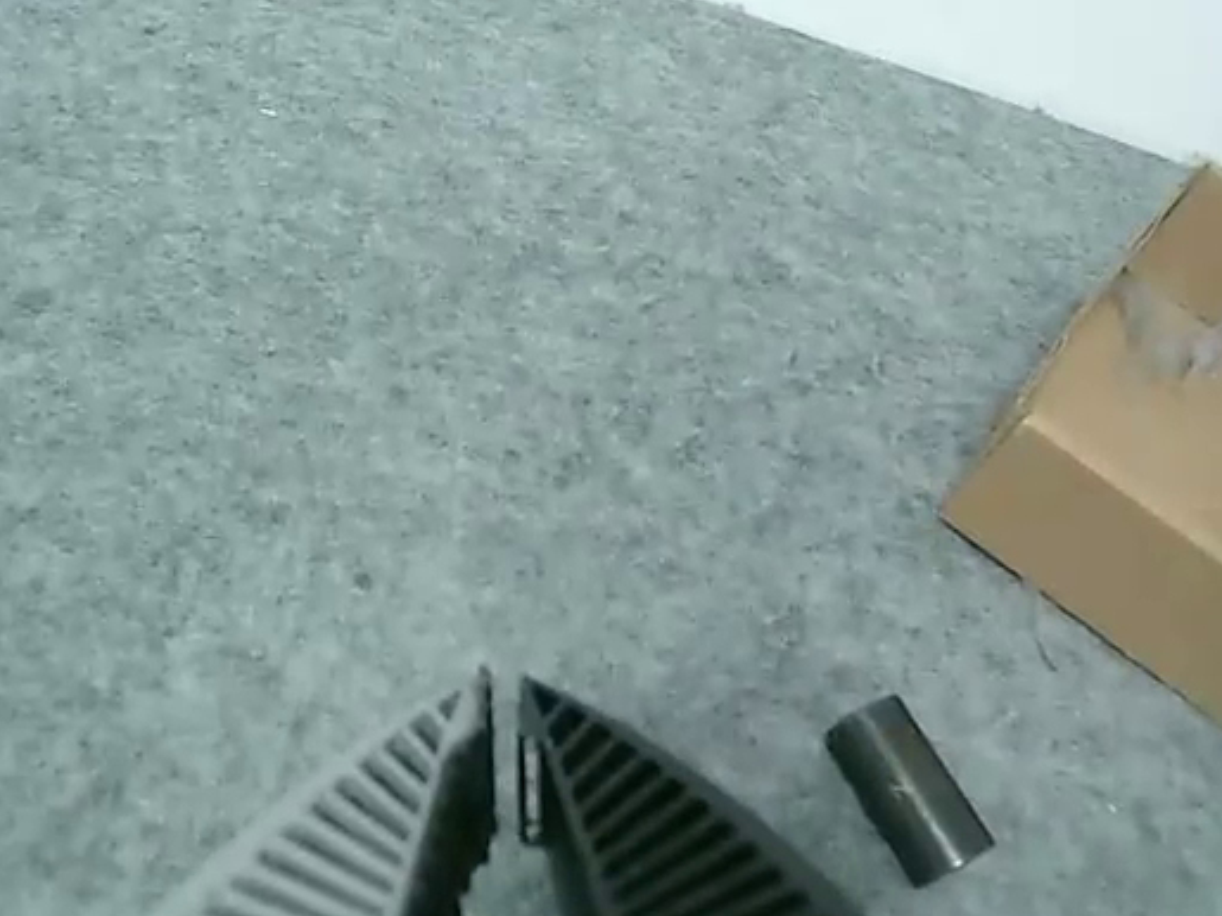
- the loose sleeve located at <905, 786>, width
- Around 1.6 cm across.
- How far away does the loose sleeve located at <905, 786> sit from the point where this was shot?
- I'd say 19.5 cm.
